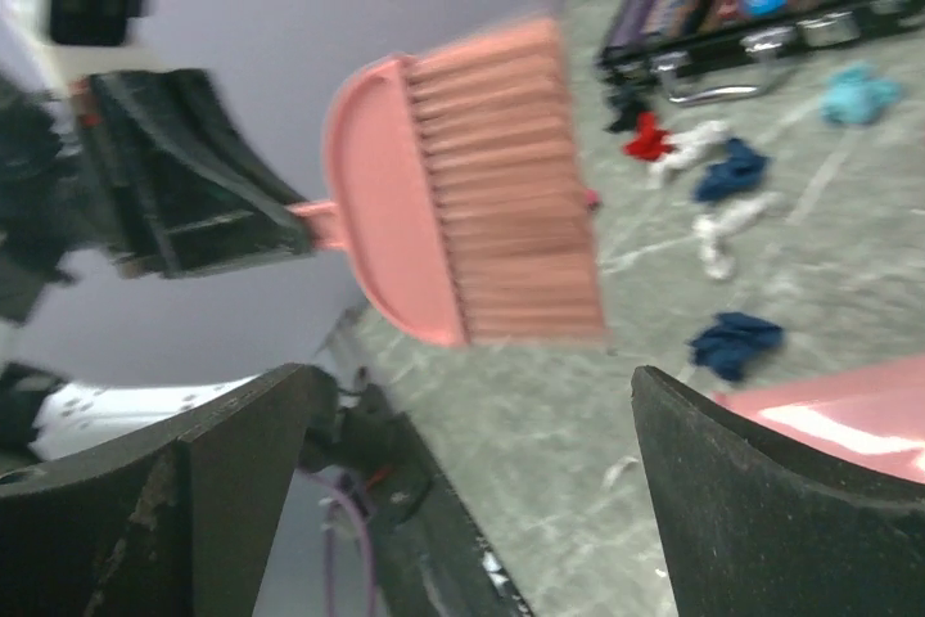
If the pink dustpan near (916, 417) switched sides relative to the gripper, would it end up on the camera's right?
A) yes B) no
B
Suppose the photo fades out column by column, beginning on the left. Is the pink dustpan gone before the middle of the picture?
A) no B) yes
A
